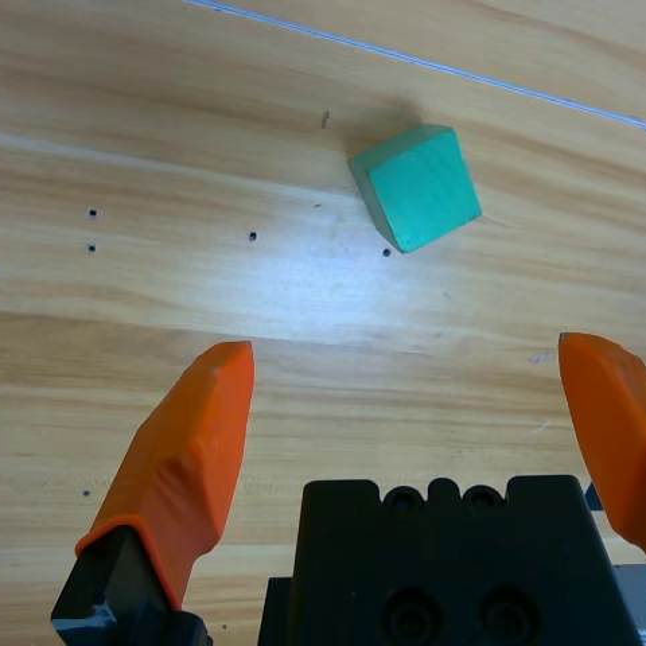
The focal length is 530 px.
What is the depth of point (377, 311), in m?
0.284
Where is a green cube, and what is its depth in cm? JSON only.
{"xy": [416, 185], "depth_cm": 22.0}
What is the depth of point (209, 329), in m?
0.265
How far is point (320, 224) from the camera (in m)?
0.258
